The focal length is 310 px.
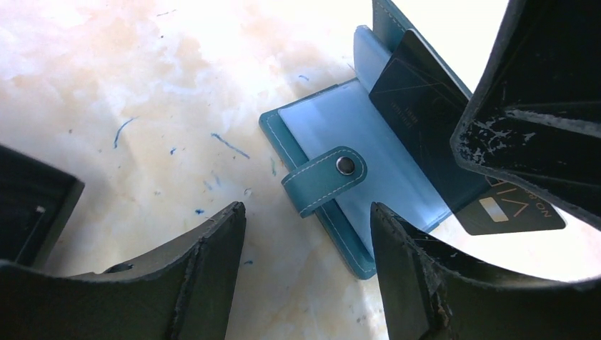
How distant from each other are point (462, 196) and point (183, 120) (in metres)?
0.14

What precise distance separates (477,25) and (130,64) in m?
0.26

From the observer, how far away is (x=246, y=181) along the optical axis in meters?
0.16

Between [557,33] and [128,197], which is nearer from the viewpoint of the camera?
[557,33]

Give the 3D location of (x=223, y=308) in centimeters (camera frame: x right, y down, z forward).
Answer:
(-2.8, 5.1, 11.2)

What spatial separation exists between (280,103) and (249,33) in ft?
0.18

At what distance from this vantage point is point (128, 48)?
17.8 centimetres

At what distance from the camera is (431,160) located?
0.15 meters

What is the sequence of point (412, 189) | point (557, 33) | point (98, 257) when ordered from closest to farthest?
point (557, 33) < point (98, 257) < point (412, 189)

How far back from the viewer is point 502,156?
0.10 meters

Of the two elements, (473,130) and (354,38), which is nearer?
(473,130)

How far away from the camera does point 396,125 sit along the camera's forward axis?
0.518 feet

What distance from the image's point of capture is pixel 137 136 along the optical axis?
0.525 feet

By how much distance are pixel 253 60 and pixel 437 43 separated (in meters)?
0.14

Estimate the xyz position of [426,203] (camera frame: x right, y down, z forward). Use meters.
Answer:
(0.068, 0.018, 0.164)

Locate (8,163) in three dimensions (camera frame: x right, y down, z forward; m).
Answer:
(-0.094, -0.002, 0.100)

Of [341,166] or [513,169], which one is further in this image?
[341,166]

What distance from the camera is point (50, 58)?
0.17 meters

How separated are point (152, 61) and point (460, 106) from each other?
0.16 metres

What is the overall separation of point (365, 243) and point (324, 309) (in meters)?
0.04

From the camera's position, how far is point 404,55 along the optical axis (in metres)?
0.13

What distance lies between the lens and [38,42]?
0.555 ft

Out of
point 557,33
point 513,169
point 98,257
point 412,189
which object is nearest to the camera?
point 557,33
